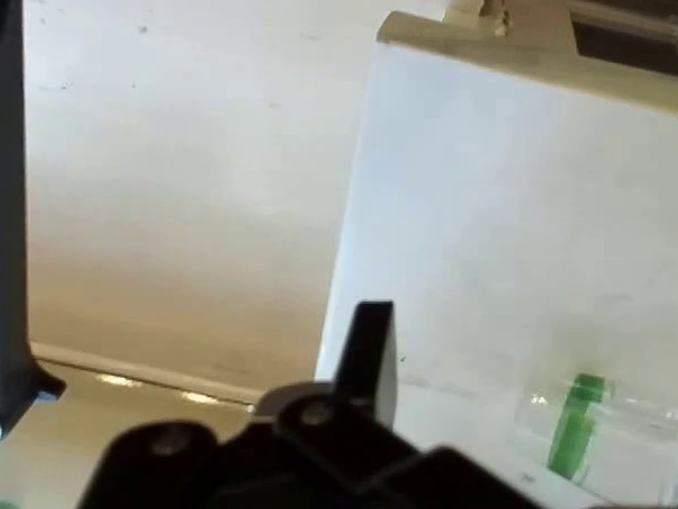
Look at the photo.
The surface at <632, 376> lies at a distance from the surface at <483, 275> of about 4.7 inches.
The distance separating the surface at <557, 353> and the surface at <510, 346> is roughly 1.2 inches.
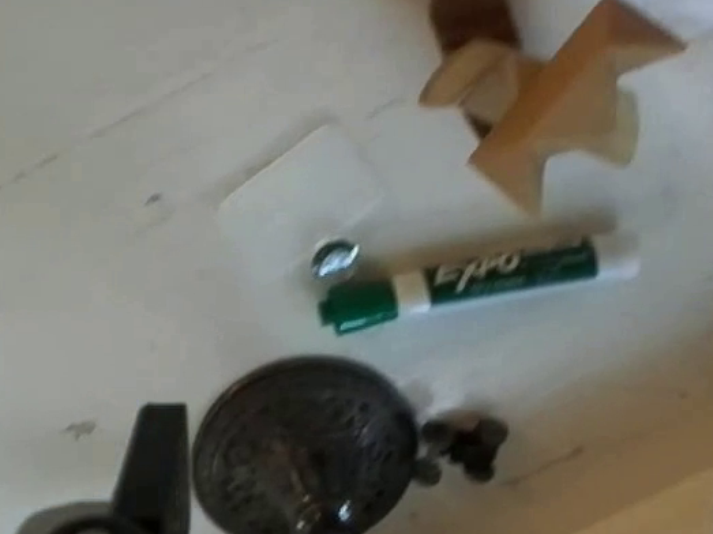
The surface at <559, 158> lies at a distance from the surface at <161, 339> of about 6.4 inches.
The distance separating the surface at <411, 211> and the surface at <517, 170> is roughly 2.6 inches.
